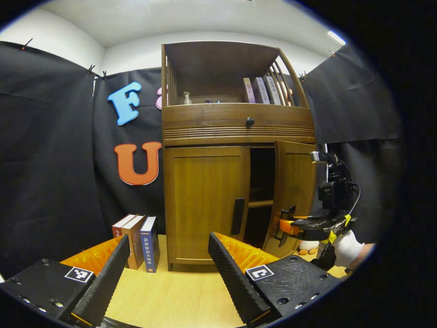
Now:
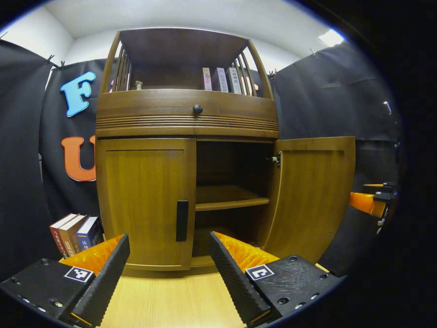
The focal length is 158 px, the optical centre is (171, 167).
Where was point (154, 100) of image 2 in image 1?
[213, 113]
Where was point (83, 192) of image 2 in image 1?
[136, 195]
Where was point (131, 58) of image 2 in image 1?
[176, 70]
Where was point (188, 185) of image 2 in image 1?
[243, 187]
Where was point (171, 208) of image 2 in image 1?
[228, 206]
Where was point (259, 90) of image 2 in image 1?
[294, 94]
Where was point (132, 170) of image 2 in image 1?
[197, 174]
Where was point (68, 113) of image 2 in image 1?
[119, 122]
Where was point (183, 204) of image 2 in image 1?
[240, 201]
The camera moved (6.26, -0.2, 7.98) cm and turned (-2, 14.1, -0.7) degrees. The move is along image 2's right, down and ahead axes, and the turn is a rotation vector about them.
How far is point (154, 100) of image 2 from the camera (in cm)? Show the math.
Same point in image 1: (213, 113)
Lens distortion: too large to triangulate
Depth by eye ≈ 38.7 cm
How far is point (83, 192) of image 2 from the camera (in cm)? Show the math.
Same point in image 1: (136, 195)
Lens distortion: too large to triangulate
Depth by eye ≈ 84.0 cm
